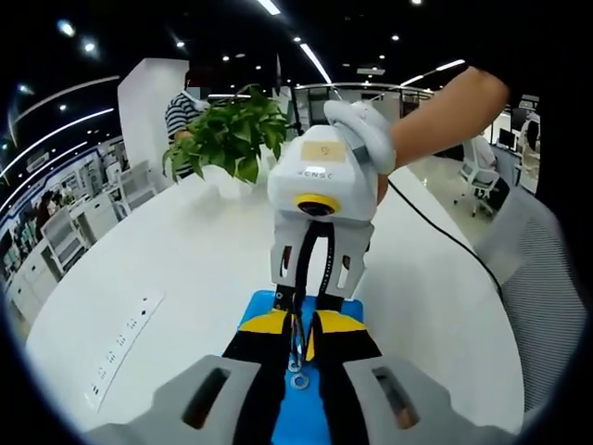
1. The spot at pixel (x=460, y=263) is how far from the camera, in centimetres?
26.1 centimetres
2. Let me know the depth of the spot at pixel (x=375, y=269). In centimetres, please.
29.3 centimetres
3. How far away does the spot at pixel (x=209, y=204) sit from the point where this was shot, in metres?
0.592 metres
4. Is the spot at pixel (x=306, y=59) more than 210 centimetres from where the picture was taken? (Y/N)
Y
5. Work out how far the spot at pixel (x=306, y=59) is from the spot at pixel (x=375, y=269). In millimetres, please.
5192 millimetres
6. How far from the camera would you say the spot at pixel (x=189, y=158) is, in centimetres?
46.5 centimetres
